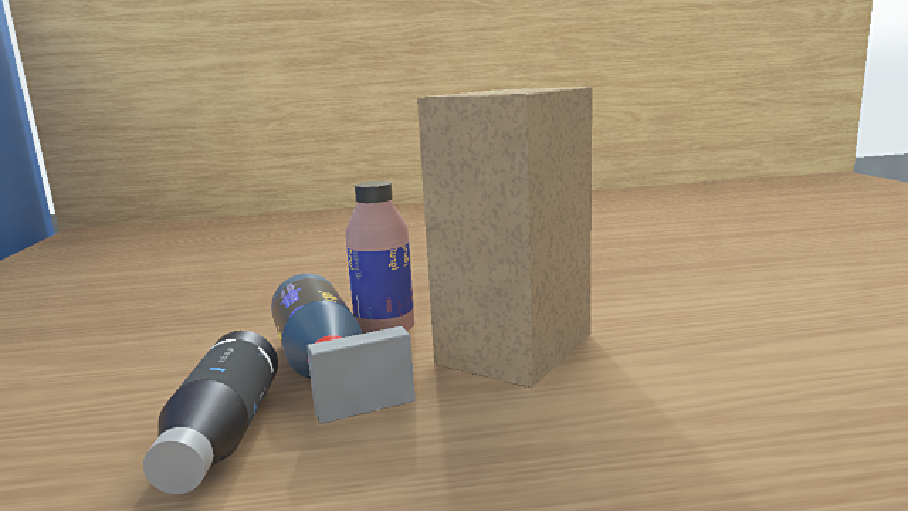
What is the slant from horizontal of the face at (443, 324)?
~90°
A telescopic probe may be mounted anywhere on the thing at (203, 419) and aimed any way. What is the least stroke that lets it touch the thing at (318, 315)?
~0.2 inches
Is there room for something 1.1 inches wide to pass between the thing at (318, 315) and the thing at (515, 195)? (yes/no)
yes
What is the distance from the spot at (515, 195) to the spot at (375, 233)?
~5.8 inches
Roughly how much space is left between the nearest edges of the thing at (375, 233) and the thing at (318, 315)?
~0.4 inches
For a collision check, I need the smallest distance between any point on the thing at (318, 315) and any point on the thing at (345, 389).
~0.2 inches
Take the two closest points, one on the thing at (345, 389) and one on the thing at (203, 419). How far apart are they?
~1.1 inches
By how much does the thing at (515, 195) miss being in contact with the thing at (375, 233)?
~2.3 inches
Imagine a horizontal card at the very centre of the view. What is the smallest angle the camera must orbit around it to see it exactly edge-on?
~16°
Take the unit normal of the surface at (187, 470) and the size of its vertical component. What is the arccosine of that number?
~90°
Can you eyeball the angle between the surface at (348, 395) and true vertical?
~0°
